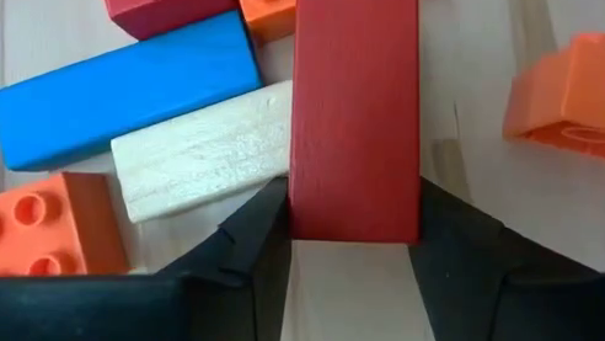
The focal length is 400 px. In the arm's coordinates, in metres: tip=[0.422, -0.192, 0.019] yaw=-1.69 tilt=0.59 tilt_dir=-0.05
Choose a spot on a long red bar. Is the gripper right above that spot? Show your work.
Long red bar: pixel (355, 99)
Where the gripper would land: (345, 197)
Error right in the picture ≈ 0.002 m
Error up in the picture ≈ 0.019 m
Picture right, in the arm's axes = (cos(yaw), sin(yaw)) = (cos(-1.69), sin(-1.69)) = (-0.119, -0.993)
Picture up, in the arm's axes = (-sin(yaw), cos(yaw)) = (0.993, -0.119)
Move = error right · picture right + error up · picture up = 0.002 · (-0.119, -0.993) + 0.019 · (0.993, -0.119) = (0.019, -0.004) m
New position = tip + move = (0.422, -0.192) + (0.019, -0.004) = (0.441, -0.196) m
Length of the move = √(0.019² + (-0.004)²) = 0.019 m
Lined up (within 0.02 m)? 0.019 < 0.02, so yes
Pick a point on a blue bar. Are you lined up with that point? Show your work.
Blue bar: pixel (128, 94)
Where the gripper would land: (345, 197)
Error right in the picture ≈ -0.058 m
Error up in the picture ≈ 0.026 m
Picture right, in the arm's axes = (cos(yaw), sin(yaw)) = (cos(-1.69), sin(-1.69)) = (-0.119, -0.993)
Picture up, in the arm's axes = (-sin(yaw), cos(yaw)) = (0.993, -0.119)
Move = error right · picture right + error up · picture up = -0.058 · (-0.119, -0.993) + 0.026 · (0.993, -0.119) = (0.033, 0.054) m
New position = tip + move = (0.422, -0.192) + (0.033, 0.054) = (0.455, -0.138) m
Length of the move = √(0.033² + 0.054²) = 0.063 m
Lined up (within 0.02 m)? 0.063 ≥ 0.02, so no
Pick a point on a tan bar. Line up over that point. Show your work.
Tan bar: pixel (201, 149)
Where the gripper would land: (345, 197)
Error right in the picture ≈ -0.038 m
Error up in the picture ≈ 0.012 m
Picture right, in the arm's axes = (cos(yaw), sin(yaw)) = (cos(-1.69), sin(-1.69)) = (-0.119, -0.993)
Picture up, in the arm's axes = (-sin(yaw), cos(yaw)) = (0.993, -0.119)
Move = error right · picture right + error up · picture up = -0.038 · (-0.119, -0.993) + 0.012 · (0.993, -0.119) = (0.016, 0.036) m
New position = tip + move = (0.422, -0.192) + (0.016, 0.036) = (0.438, -0.156) m
Length of the move = √(0.016² + 0.036²) = 0.039 m
Lined up before moving (within 0.02 m)? 0.039 ≥ 0.02, so no
